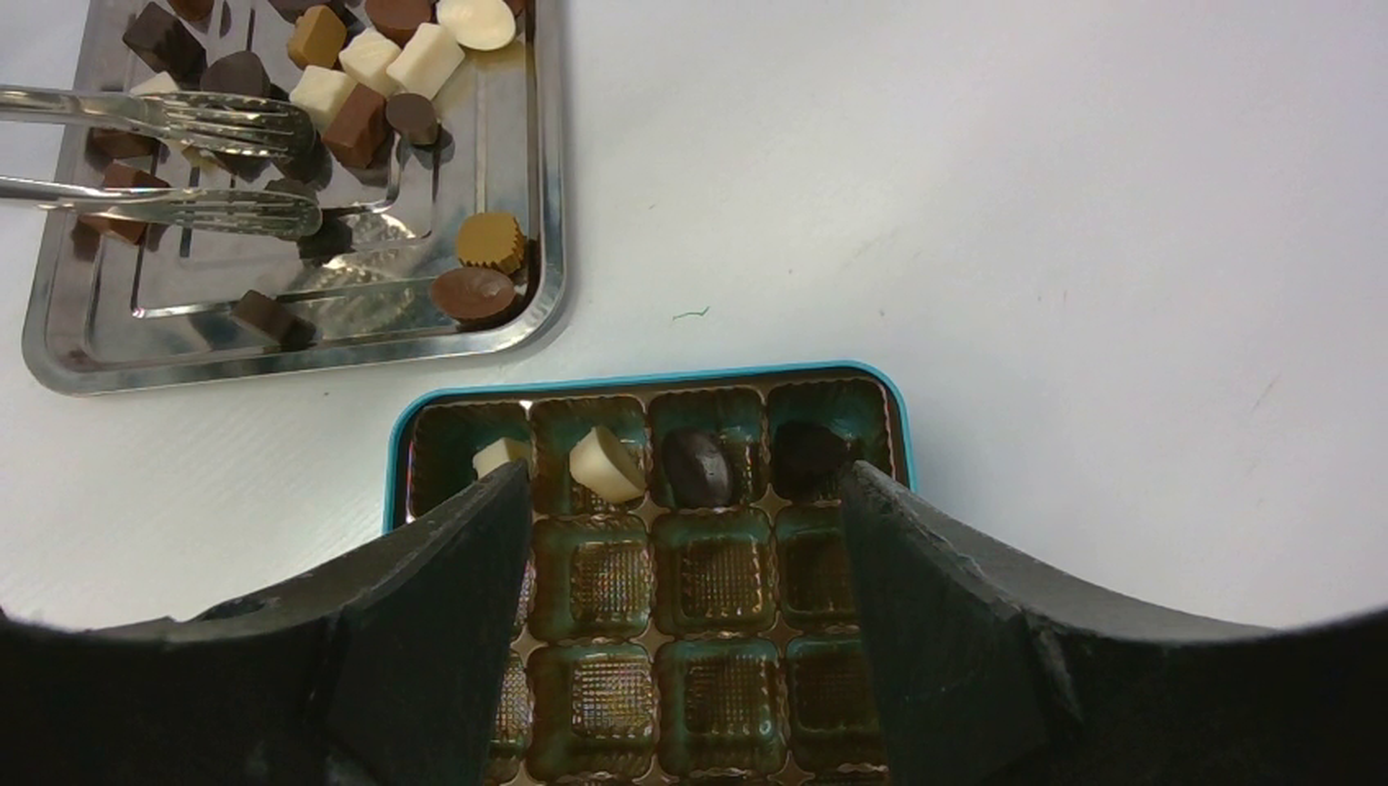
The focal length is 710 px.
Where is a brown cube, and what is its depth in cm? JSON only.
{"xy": [354, 135], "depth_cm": 33.5}
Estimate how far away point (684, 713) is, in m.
0.264
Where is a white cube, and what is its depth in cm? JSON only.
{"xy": [426, 64], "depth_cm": 34.9}
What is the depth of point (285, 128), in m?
0.346
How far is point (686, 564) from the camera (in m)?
0.278
